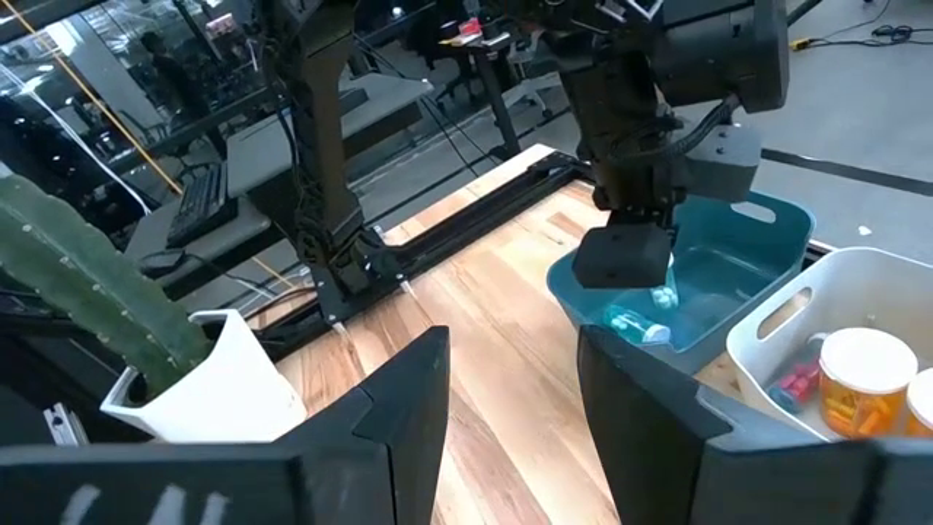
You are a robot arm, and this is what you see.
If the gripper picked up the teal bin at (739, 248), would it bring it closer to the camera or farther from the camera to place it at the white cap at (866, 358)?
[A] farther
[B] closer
B
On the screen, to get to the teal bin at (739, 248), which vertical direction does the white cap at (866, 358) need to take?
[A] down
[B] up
B
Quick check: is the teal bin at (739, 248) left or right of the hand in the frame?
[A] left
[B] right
B
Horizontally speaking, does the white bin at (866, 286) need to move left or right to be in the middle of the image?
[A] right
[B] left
B
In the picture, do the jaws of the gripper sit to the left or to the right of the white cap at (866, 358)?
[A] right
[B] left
B
